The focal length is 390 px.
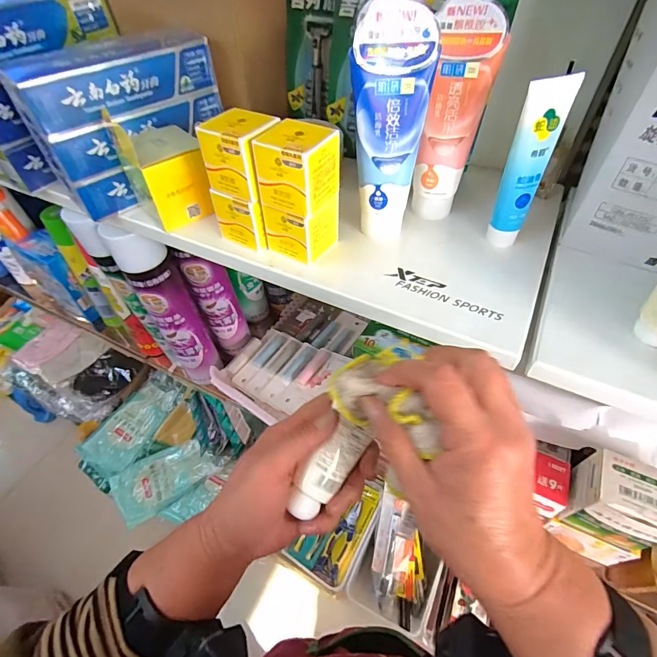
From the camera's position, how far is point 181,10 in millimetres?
463

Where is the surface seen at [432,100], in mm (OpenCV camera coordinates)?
(90, -198, 335)

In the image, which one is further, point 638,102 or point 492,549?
point 638,102

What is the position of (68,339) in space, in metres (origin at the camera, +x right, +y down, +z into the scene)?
(-0.831, 0.034, 1.232)

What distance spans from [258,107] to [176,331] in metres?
0.333

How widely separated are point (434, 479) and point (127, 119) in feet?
1.391

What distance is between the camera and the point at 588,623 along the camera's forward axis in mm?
192

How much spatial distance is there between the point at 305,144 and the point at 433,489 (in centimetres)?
25.0

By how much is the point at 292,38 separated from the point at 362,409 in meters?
0.467

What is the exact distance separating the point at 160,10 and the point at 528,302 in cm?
53.3

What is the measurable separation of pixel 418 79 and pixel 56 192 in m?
0.441

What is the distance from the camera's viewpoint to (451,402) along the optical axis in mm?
206

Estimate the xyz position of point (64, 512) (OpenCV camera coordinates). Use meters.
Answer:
(-0.969, 0.677, 1.418)

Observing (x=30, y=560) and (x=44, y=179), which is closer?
(x=44, y=179)

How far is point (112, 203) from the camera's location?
1.389 feet

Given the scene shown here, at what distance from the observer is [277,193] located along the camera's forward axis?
0.318 meters

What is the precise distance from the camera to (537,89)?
0.280 meters

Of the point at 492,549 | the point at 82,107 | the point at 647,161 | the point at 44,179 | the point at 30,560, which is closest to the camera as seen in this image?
the point at 492,549

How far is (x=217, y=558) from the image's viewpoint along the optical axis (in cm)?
26.0

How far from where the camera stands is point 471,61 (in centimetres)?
31.5

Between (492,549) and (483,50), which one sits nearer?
(492,549)

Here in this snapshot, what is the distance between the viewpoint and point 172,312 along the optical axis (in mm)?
561

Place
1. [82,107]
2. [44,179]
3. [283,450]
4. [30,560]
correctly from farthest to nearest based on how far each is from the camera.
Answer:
1. [30,560]
2. [44,179]
3. [82,107]
4. [283,450]
